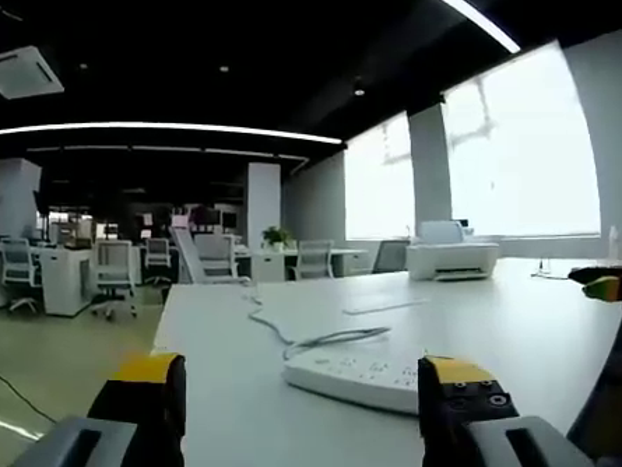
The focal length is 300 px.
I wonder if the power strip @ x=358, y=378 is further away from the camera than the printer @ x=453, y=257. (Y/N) N
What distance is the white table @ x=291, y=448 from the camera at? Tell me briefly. Somewhere near 0.22 meters.
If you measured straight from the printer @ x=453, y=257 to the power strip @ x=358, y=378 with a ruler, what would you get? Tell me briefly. 1.09 meters or so.
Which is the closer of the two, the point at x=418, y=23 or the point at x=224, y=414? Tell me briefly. The point at x=224, y=414 is closest.
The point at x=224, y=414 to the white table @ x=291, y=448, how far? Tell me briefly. Estimated: 0.09 meters.
